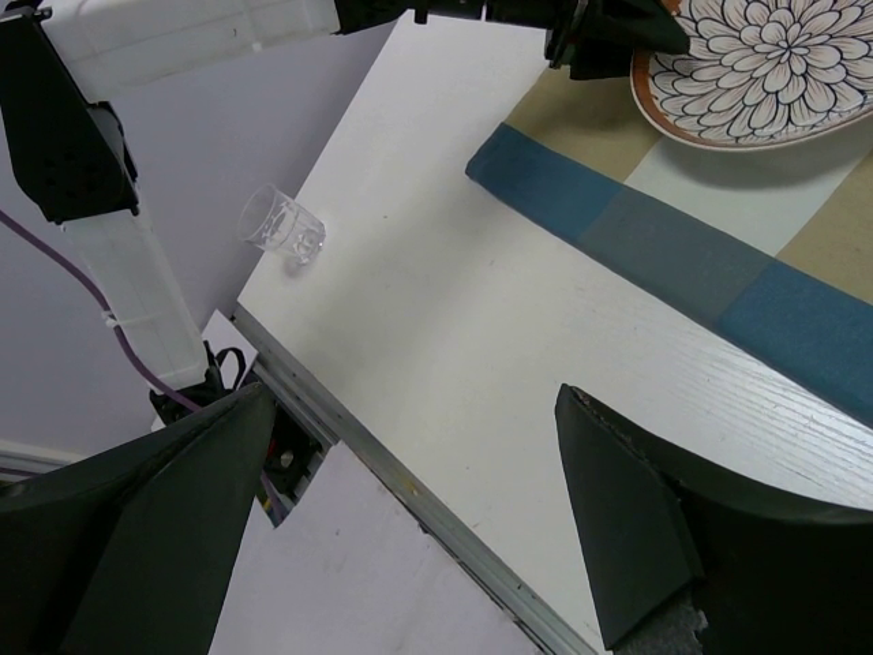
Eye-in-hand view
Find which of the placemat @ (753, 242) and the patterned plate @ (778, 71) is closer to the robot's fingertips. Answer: the placemat
